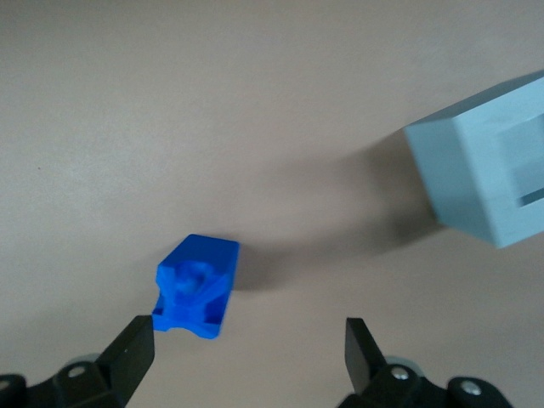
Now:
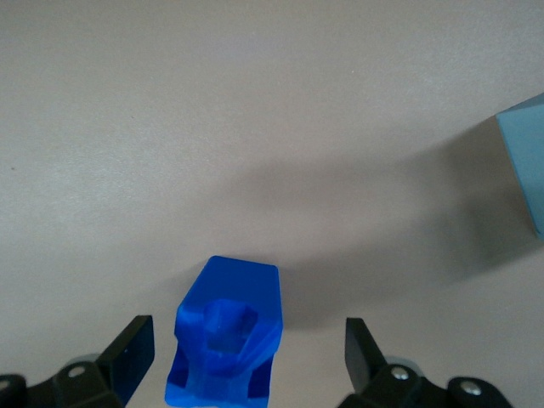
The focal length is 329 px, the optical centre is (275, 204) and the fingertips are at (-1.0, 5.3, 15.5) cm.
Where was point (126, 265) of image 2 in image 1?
[124, 241]
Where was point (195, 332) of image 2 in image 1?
[169, 280]
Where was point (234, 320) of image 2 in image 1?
[197, 274]
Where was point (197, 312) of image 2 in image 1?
[171, 267]
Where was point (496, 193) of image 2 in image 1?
[405, 188]
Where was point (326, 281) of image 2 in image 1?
[275, 255]
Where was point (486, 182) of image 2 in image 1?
[397, 179]
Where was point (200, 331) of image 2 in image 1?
[172, 280]
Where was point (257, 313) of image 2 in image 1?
[213, 269]
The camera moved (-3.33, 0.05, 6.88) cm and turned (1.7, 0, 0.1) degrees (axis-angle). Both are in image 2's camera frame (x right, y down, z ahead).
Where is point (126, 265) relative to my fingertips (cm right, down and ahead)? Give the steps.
Match in image 1: (124, 241)
Lens distortion: small
Without the rotation = (124, 241) rotated by (-1.7, 0, -0.1) degrees = (123, 251)
Parallax in y = 251 - 265 = -14 px
Pixels from centre = 251 - 204 = 47 px
Depth = (focal length × move down - pixels from centre × move ahead) / parallax = (329 × 0.05 - 47 × 6.88) / (-14) = (16.45 - 323.36) / (-14) = -306.91 / (-14) = 21.9 cm
Right of the camera ≈ -10.1 cm
Down from the camera ≈ 4.1 cm
Offset = (right, down, depth) - fingertips = (-10.1, 4.1, 21.9) - (-1.0, 5.3, 15.5) = (-9.1, -1.2, 6.4) cm
Between the fingers? no
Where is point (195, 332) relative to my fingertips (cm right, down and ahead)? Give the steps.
Match in image 1: (169, 280)
Lens distortion: small
Without the rotation = (169, 280) rotated by (-1.7, 0, -0.1) degrees = (168, 291)
Parallax in y = 291 - 332 = -41 px
Pixels from centre = 291 - 204 = 87 px
Depth = (focal length × move down - pixels from centre × move ahead) / parallax = (329 × 0.05 - 87 × 6.88) / (-41) = (16.45 - 598.56) / (-41) = -582.11 / (-41) = 14.2 cm
Right of the camera = (x - centre x) × depth / focal length = (195 - 275) × 14.2 / 329 = -3.5 cm
Down from the camera = (y - centre y) × depth / focal length = (332 - 204) × 14.2 / 329 = 5.5 cm
Offset = (right, down, depth) - fingertips = (-3.5, 5.5, 14.2) - (-1.0, 5.3, 15.5) = (-2.5, 0.2, -1.3) cm
Between the fingers? maybe
